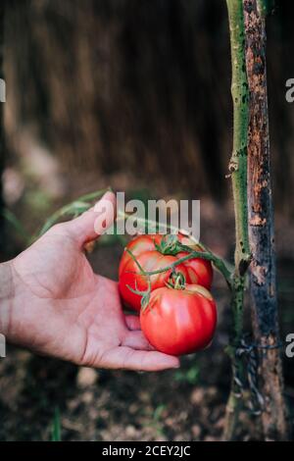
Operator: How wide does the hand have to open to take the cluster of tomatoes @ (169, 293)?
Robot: 2.8 inches
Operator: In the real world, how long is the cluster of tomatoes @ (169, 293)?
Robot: 4.0 inches
